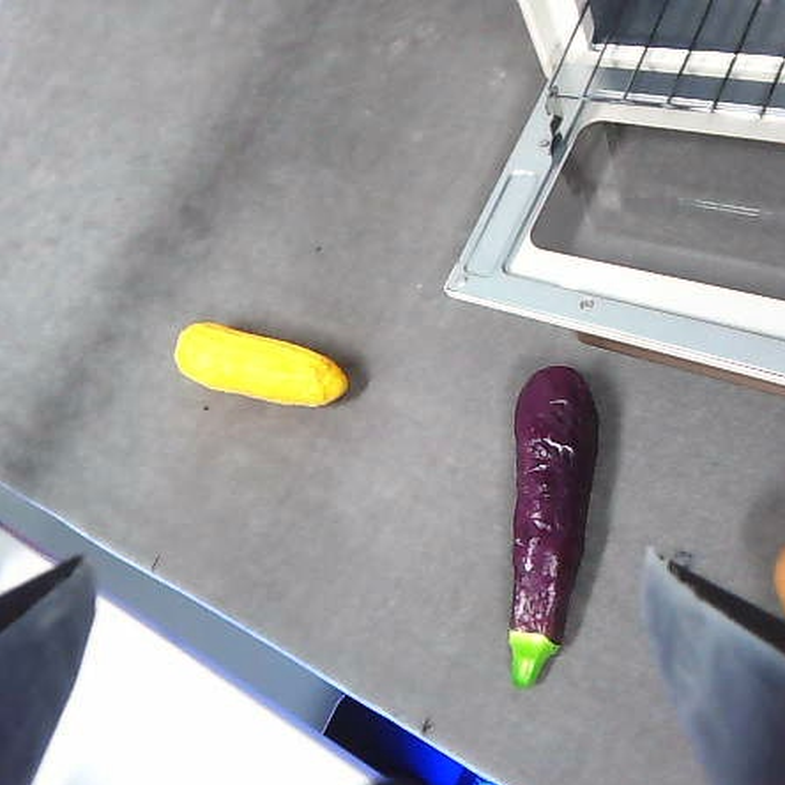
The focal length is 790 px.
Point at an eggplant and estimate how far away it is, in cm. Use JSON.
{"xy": [556, 414], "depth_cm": 41.9}
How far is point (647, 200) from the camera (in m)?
0.482
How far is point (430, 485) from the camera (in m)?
0.478
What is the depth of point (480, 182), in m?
0.535
